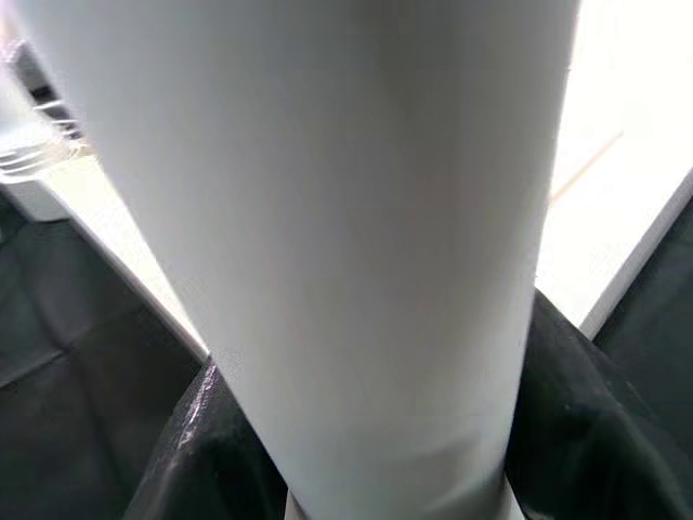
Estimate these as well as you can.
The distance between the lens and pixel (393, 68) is 4 cm.
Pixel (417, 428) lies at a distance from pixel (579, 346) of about 3 cm.
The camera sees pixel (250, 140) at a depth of 4 cm.
